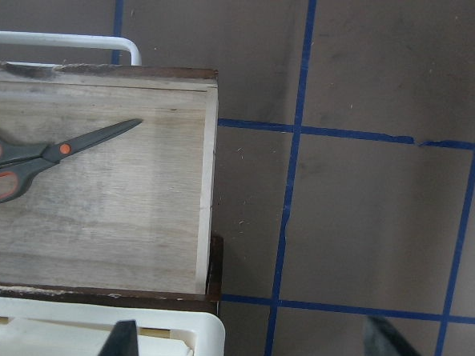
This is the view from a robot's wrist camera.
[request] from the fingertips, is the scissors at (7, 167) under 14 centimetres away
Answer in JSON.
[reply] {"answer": false}
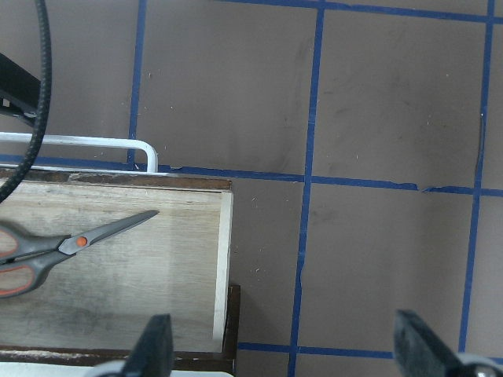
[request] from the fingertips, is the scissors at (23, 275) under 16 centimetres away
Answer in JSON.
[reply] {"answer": false}
